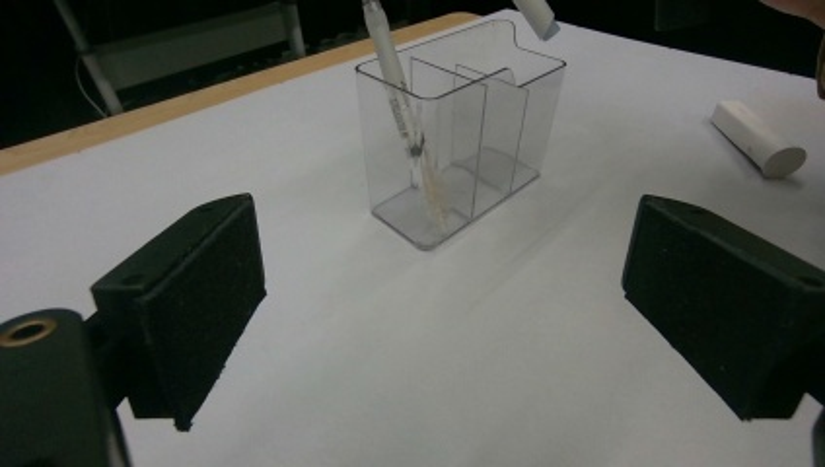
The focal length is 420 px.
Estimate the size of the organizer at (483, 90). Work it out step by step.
Actual size ≈ 13.2 cm
Edges: (367, 165), (555, 103)
Apparent size = √((555 - 367)² + (165 - 103)²) = 198 px
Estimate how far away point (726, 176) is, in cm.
32.2
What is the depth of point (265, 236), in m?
0.28
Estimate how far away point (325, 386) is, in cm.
20.2
